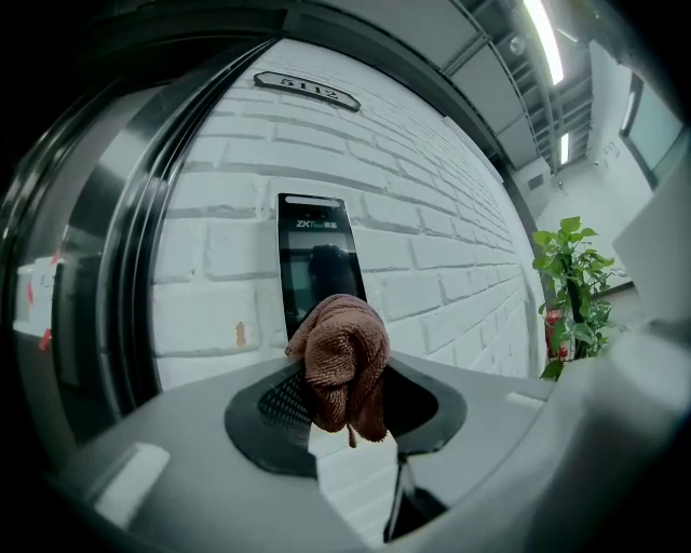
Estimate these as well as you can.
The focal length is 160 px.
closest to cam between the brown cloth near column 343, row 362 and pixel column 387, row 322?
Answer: The brown cloth near column 343, row 362
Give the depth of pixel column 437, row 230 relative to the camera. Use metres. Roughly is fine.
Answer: 0.29 m
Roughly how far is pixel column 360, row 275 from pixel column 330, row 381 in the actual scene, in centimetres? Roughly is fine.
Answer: 9 cm
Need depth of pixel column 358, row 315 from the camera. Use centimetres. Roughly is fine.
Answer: 9 cm
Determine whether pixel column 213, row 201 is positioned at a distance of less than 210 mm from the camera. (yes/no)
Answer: Yes
